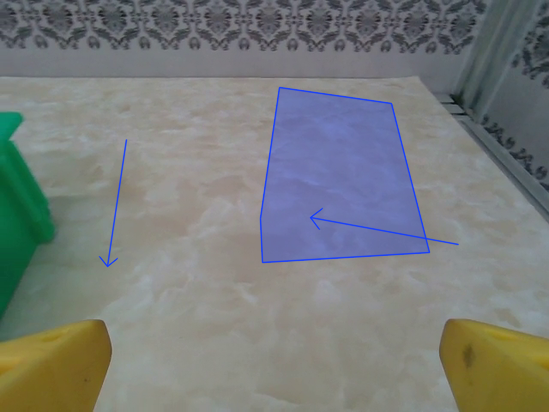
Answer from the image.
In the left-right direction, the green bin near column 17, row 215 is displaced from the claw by 15 centimetres to the left.
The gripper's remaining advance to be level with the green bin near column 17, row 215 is 11 centimetres.
